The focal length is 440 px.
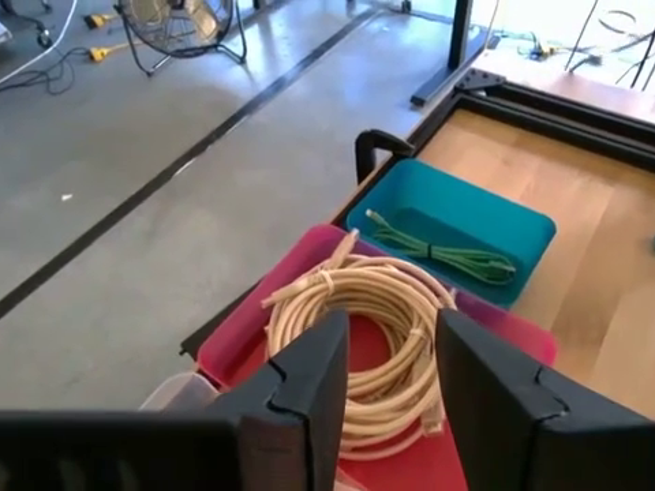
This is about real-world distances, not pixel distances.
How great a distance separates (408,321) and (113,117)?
2.29 m

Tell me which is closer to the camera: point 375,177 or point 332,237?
point 332,237

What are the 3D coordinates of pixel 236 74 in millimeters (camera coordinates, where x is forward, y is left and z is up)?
(2407, 486, 922)

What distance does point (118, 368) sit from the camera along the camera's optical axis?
1385 millimetres

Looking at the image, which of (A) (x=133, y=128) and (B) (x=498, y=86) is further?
(A) (x=133, y=128)

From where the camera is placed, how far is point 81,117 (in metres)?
2.27

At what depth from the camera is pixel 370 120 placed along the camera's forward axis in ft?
6.69

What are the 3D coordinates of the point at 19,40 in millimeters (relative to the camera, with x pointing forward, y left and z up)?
(2802, 1890, 1264)

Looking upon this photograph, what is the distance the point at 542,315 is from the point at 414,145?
277mm

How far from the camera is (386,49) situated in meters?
2.43

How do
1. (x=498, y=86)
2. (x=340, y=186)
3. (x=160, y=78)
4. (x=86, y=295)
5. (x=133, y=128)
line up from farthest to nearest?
(x=160, y=78)
(x=133, y=128)
(x=340, y=186)
(x=86, y=295)
(x=498, y=86)

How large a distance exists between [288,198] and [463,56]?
1.23m

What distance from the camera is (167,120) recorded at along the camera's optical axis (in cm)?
218.7

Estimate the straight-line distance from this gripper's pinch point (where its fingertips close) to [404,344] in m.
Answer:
0.30

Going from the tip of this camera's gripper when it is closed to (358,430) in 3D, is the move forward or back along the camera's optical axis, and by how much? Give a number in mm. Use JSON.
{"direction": "forward", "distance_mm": 199}

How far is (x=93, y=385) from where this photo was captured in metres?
1.36

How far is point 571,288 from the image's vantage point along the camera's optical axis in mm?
456

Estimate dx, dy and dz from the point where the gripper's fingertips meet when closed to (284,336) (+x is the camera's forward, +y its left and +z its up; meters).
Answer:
(0.247, 0.050, -0.053)

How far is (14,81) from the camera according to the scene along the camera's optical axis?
8.370 feet

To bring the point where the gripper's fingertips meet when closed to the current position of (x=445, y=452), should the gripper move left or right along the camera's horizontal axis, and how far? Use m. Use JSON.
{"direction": "right", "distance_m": 0.085}

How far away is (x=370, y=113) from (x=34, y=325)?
5.182 ft

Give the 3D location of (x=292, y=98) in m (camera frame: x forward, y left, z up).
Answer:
(2.211, 0.170, 0.729)

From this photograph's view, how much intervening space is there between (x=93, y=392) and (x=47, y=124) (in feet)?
5.09

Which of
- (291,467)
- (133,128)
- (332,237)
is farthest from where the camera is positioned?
(133,128)

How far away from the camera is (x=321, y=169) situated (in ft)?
6.10

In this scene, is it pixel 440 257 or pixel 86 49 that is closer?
pixel 440 257

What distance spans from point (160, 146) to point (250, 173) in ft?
1.65
